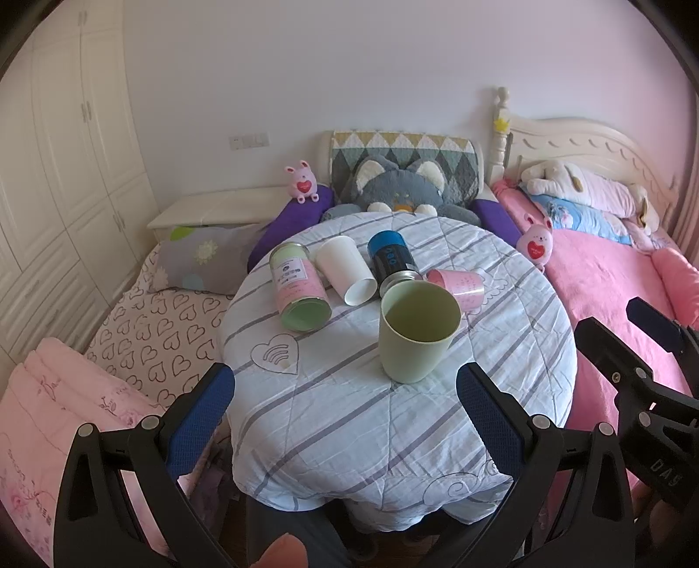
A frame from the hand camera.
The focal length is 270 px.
Q1. Toward the grey cat cushion located at column 403, row 188: does the pink cup located at column 457, row 285 go closer to the camera or farther from the camera?
A1. farther

Q2. The pink cup located at column 457, row 285 is the target. Which way does the pink-and-green canister located at column 296, row 286 have to move in the image to reach it, right or left?
A2. right

Q3. For a robot that picked up the white paper cup located at column 347, row 269, which way would it carry it to reach the pink cup located at column 457, row 285, left or right in the frame?
A3. right

Q4. Is the white paper cup located at column 347, row 269 over 4 in wide?
A4. no

Q5. The grey cat cushion located at column 403, row 188 is where the pink-and-green canister located at column 296, row 286 has to end up. Which way does it move, left or right?
A5. right

Q6. For reaching the grey cat cushion located at column 403, row 188, does the pink-and-green canister located at column 296, row 286 go up or down in the picture?
A6. up

Q7. right or left: where does the pink-and-green canister located at column 296, row 286 have to go to get to the pale green cup located at column 417, row 330?
A7. right

Q8. With the pink cup located at column 457, row 285 as the fixed target, is the grey cat cushion located at column 403, row 188 moved down or up in the image?
A8. down

